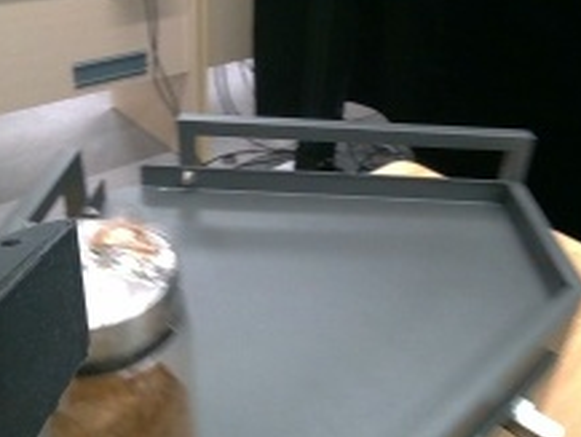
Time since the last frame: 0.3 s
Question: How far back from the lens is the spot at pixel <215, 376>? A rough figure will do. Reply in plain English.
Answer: About 28 cm from the camera.

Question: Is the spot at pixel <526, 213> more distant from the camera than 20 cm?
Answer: yep

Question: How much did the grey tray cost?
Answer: I can't tell the tray's price from the photo.

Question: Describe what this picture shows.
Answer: A dark grey metal tray with raised rails fills much of the view, with a round, shiny silver-topped container at its left side and cables and a black backdrop behind it.

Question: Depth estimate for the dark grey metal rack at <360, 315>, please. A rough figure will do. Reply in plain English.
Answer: I'd say 32 cm.

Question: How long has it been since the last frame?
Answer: It has been 0.3 s since the last frame.

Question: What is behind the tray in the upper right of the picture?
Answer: A black, curtain-like area is behind the tray.

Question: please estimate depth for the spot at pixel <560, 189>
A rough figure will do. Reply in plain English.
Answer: 117 cm or so.

